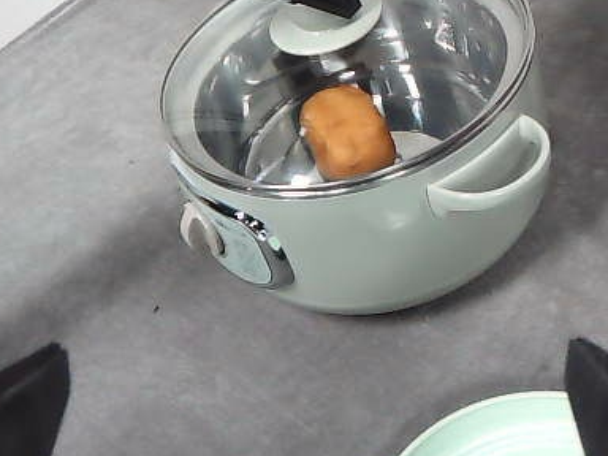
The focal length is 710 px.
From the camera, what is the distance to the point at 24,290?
590 mm

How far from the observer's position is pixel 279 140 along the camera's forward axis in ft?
1.784

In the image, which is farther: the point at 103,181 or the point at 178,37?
the point at 178,37

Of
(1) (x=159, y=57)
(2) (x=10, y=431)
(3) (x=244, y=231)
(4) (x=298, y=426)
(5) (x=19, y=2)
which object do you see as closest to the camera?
(2) (x=10, y=431)

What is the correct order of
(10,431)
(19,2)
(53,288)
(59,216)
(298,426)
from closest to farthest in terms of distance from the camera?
(10,431) → (298,426) → (53,288) → (59,216) → (19,2)

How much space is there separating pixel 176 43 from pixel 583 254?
1.625 feet

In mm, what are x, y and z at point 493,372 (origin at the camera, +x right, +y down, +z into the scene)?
(114, 87, 433)

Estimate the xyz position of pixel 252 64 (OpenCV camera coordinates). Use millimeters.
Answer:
(-37, -118, 512)

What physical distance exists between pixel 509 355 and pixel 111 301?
0.977 feet

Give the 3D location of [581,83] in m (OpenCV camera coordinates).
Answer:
(0.223, -0.116, 0.566)

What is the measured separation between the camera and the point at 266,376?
476 millimetres

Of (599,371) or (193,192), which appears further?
(193,192)

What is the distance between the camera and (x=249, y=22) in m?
0.502

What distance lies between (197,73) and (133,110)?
24.3cm

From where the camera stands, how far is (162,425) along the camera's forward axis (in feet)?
1.558

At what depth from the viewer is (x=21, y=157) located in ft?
2.334

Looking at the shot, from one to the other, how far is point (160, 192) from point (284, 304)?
0.180 metres

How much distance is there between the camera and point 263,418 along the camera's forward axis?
1.500 feet

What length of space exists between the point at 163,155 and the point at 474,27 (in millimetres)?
309

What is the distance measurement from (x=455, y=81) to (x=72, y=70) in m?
0.470

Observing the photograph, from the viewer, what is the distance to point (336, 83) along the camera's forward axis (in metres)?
0.537

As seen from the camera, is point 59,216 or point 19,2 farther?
point 19,2

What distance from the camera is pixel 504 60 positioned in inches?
16.82
